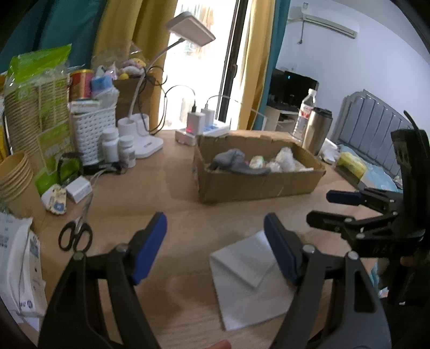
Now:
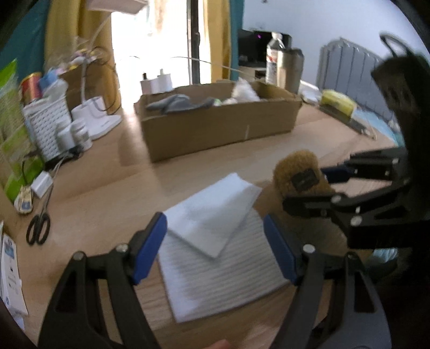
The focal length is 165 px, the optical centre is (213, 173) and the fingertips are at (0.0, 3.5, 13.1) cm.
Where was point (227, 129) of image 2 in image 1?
[268, 189]
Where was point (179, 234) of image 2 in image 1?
[230, 268]
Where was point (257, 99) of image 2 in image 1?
[294, 167]
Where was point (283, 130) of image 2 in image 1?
[306, 191]
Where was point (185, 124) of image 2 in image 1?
[241, 181]
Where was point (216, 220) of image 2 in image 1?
[255, 261]
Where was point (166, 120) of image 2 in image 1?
[229, 176]
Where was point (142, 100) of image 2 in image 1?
[197, 141]
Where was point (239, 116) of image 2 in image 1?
[279, 181]
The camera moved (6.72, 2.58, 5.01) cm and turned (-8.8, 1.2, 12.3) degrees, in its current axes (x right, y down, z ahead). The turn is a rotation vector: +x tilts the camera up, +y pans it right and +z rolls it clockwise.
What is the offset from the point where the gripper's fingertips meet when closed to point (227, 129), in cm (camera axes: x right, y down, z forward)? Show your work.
In image 1: (268, 189)
Lens distortion: small
With the camera's turn undone = (268, 189) rotated by (8.8, -1.2, -12.3) degrees = (264, 152)
Disparity in x = 264 − 227 = 37 px
Pixels from centre = 264 − 213 = 51 px
Depth = (focal length × move right − pixels from centre × move ahead) / disparity = (165 × 6.72 − 51 × 5.01) / 37 = (1108.8 − 255.51) / 37 = 853.29 / 37 = 23.1 cm
Right of the camera = (x − centre x) × depth / focal length = (227 − 213) × 23.1 / 165 = 2.0 cm
Down from the camera = (y − centre y) × depth / focal length = (129 − 173) × 23.1 / 165 = -6.2 cm
From the fingertips = (right, down, depth) − fingertips = (2.0, -6.2, 23.1) − (0.0, 3.5, 13.1) = (2.0, -9.7, 10.0) cm
Between the fingers? no
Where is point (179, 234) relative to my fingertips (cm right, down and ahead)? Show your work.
In image 1: (230, 268)
Lens distortion: too large to triangulate
Estimated depth ≈ 13.5 cm
Right of the camera ≈ -3.0 cm
Down from the camera ≈ 5.3 cm
From the fingertips = (right, down, depth) − fingertips = (-3.0, 5.3, 13.5) − (0.0, 3.5, 13.1) = (-3.0, 1.8, 0.4) cm
Between the fingers? no
